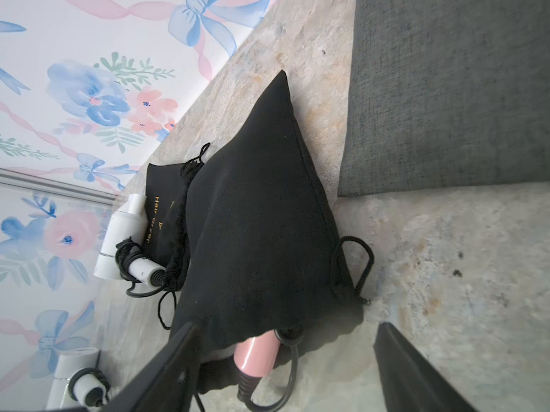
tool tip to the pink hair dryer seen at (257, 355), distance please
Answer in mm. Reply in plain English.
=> The pink hair dryer seen at (257, 355) lies roughly 119 mm from the fingertips.
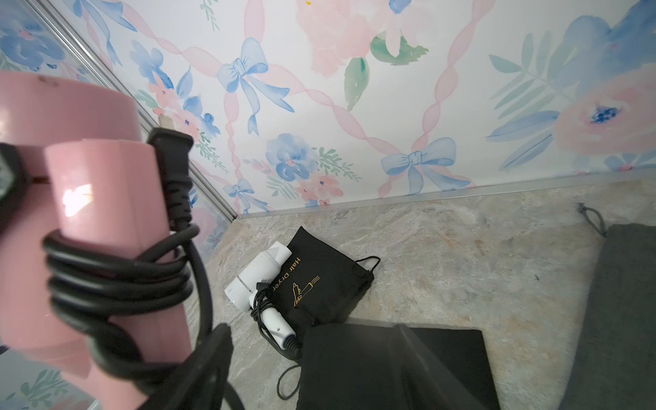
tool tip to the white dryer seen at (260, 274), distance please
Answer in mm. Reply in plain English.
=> The white dryer seen at (260, 274) lies roughly 448 mm from the fingertips.
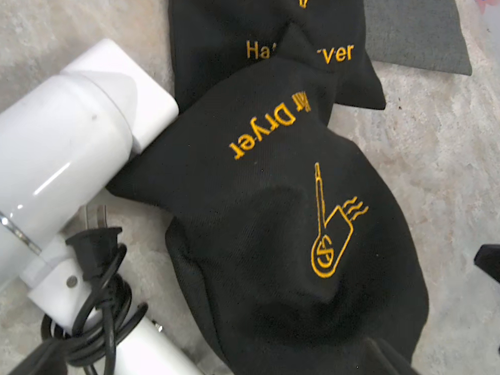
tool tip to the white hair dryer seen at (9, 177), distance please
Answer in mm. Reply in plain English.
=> The white hair dryer seen at (9, 177) lies roughly 124 mm from the fingertips.
